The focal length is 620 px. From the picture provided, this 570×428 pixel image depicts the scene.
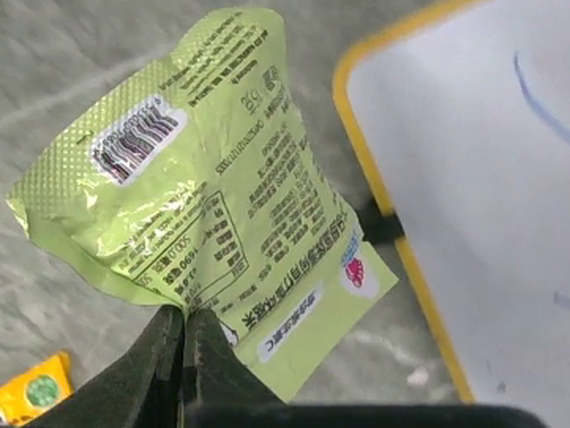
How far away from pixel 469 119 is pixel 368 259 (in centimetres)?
10.0

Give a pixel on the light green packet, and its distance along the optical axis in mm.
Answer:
(201, 209), 134 mm

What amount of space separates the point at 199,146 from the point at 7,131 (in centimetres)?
18.6

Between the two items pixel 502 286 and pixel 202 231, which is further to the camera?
pixel 502 286

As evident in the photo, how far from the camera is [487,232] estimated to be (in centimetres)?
27.5

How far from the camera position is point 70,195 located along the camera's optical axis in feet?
0.410

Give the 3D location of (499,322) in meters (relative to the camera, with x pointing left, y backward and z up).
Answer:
(-0.094, -0.285, -0.049)

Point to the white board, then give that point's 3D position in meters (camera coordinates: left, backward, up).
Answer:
(556,264), at (-0.111, -0.269, -0.021)

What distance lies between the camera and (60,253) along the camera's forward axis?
0.126 meters

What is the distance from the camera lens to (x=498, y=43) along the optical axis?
250 millimetres

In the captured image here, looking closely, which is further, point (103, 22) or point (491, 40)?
point (103, 22)

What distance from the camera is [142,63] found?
290 mm

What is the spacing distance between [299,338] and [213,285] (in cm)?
4.2

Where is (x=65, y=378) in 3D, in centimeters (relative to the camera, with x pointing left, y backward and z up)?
(10.5, -28.4, -7.9)

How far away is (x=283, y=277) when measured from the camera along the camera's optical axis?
162 millimetres

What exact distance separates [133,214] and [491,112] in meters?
0.177

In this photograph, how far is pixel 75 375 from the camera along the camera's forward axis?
0.968 feet

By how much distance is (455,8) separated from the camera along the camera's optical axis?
25.2cm

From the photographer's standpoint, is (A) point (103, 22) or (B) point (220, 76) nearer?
(B) point (220, 76)
